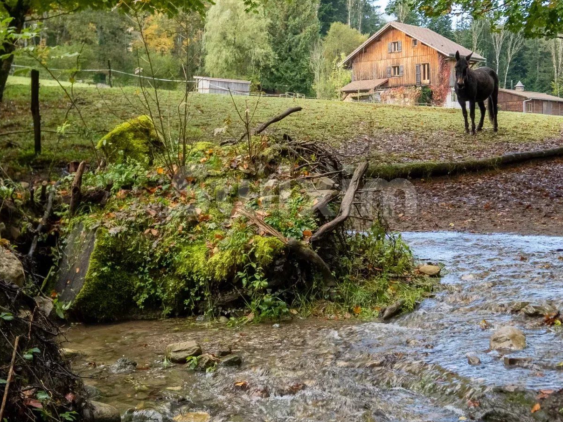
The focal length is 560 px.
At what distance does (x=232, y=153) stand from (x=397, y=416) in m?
5.12

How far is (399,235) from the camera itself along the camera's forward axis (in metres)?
7.51

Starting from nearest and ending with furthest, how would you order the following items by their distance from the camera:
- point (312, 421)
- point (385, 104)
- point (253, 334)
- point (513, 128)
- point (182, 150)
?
point (312, 421)
point (253, 334)
point (182, 150)
point (513, 128)
point (385, 104)

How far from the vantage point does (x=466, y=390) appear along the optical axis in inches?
153

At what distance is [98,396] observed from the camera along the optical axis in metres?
4.26

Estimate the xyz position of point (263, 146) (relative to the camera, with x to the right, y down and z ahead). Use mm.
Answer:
(-256, -918, 7863)

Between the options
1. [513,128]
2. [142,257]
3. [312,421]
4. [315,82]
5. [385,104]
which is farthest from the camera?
[315,82]

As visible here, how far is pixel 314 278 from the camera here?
6454mm

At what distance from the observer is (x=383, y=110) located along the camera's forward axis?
2817cm

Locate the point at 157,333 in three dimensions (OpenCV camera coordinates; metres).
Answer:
(-1.31, 1.29, 6.00)

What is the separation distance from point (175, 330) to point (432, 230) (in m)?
6.08

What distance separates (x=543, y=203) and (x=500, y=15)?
447cm

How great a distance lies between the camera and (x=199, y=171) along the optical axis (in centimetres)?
785

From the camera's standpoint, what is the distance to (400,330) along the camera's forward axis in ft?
17.6

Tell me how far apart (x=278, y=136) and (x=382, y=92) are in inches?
1629

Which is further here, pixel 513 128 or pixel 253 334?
pixel 513 128

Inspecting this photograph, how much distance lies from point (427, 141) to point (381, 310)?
1395 cm

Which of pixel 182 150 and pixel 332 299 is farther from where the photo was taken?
pixel 182 150

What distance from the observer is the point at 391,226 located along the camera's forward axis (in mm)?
10968

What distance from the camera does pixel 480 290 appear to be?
6.19 meters

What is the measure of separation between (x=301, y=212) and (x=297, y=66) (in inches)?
1709

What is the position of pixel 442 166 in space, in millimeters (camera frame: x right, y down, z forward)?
(4235, -1178, 14528)

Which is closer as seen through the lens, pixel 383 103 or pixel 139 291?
pixel 139 291
